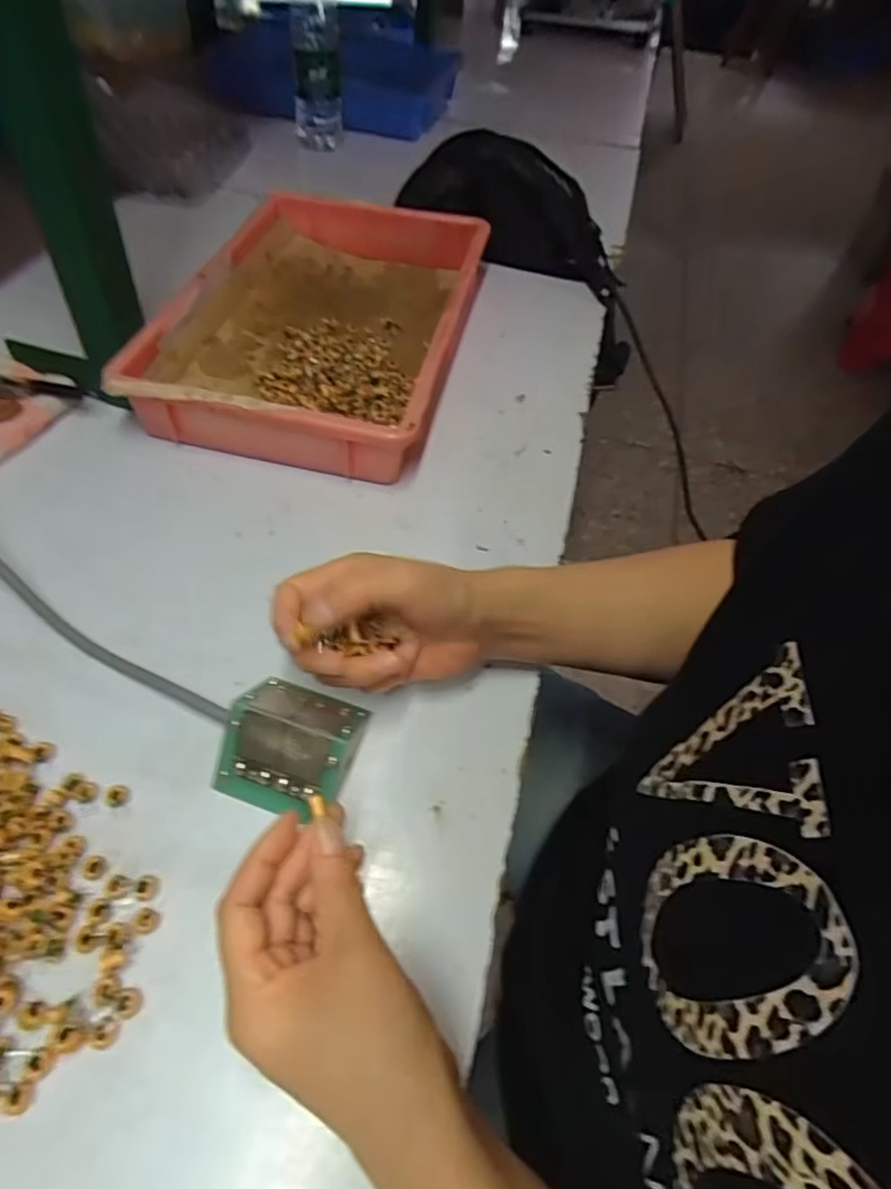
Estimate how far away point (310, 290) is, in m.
0.544
